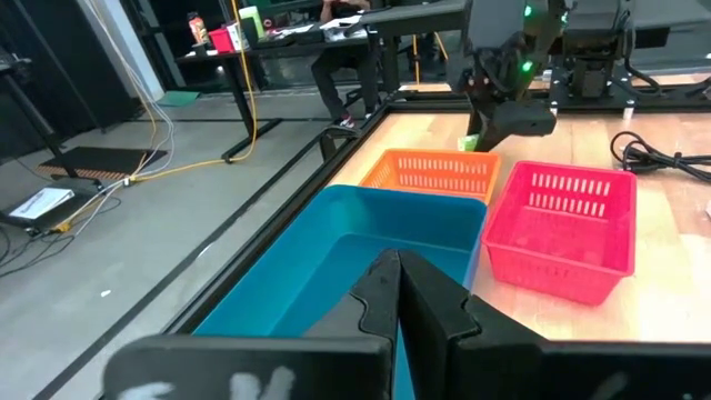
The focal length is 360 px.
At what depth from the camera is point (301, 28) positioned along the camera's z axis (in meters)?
2.297

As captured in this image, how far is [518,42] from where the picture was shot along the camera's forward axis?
1.267 ft

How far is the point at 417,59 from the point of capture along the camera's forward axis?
9.764ft

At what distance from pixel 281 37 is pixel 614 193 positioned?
217.7 cm

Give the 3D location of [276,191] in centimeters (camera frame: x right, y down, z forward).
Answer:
(-52.7, -7.5, 229.8)

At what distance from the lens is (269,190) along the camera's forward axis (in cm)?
233.2

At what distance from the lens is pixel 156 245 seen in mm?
2052

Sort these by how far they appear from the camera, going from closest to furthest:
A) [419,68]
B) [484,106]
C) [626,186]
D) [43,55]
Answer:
[626,186]
[484,106]
[419,68]
[43,55]

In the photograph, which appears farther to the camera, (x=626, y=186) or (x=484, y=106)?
(x=484, y=106)

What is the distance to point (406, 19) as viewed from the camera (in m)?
0.998

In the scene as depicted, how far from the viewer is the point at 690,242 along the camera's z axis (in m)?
0.347

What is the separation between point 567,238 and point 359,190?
9.02 inches

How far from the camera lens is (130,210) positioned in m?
2.448

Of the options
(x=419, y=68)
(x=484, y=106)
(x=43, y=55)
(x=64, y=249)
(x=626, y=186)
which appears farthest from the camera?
(x=43, y=55)

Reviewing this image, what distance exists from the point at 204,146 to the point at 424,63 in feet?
6.726

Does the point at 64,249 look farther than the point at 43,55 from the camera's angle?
No

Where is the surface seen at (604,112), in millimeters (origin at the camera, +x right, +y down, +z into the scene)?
(413, -152, 598)

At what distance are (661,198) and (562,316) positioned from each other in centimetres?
22.4

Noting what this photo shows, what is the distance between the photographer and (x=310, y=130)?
302.6 centimetres

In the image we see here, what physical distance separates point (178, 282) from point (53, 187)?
186.0 centimetres

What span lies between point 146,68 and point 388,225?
4.781 metres

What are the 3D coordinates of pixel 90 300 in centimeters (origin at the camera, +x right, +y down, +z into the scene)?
(-132.4, 47.9, 175.5)

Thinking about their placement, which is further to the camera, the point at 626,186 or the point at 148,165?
the point at 148,165
